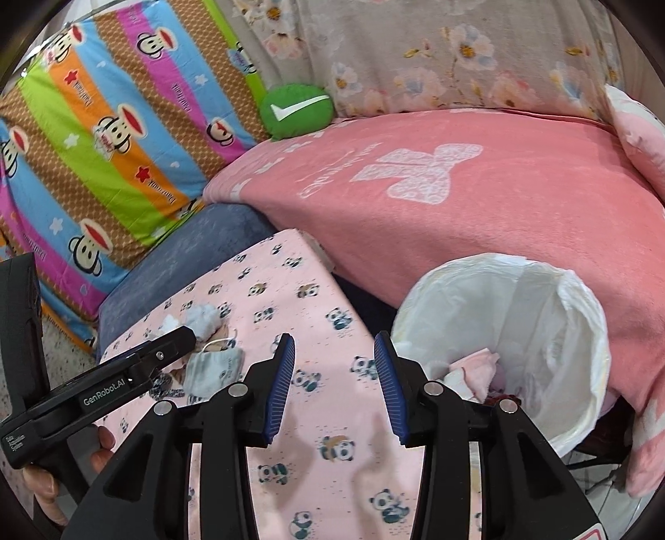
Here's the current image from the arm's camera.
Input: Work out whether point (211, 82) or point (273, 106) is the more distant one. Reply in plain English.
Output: Point (273, 106) lies farther out.
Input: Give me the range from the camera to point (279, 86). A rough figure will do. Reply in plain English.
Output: Estimated at 101 cm.
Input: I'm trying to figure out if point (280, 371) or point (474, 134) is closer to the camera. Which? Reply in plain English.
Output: It looks like point (280, 371) is nearer.
